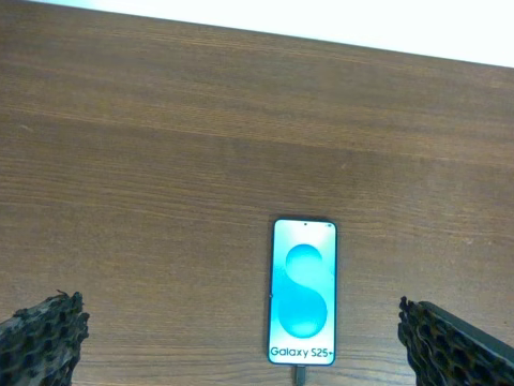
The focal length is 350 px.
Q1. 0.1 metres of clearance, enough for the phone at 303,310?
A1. yep

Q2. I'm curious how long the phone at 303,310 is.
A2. Approximately 0.157 metres.

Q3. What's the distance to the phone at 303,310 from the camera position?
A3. Maybe 0.387 metres.

